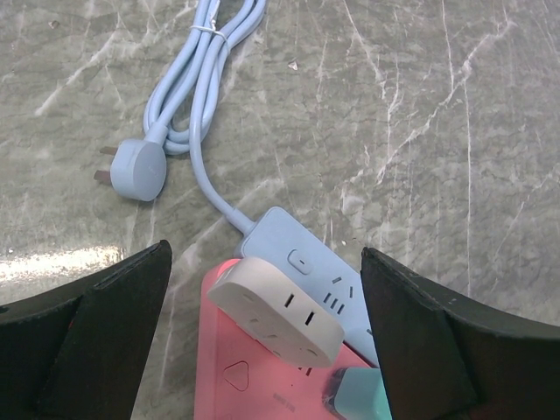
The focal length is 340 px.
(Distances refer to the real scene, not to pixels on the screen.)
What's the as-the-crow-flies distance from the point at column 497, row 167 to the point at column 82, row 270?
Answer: 40.7 cm
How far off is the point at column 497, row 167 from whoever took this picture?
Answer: 37.5 cm
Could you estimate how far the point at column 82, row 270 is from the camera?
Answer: 20.2 cm
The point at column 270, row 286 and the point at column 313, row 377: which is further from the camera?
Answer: the point at column 313, row 377
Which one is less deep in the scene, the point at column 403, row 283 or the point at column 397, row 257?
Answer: the point at column 403, row 283
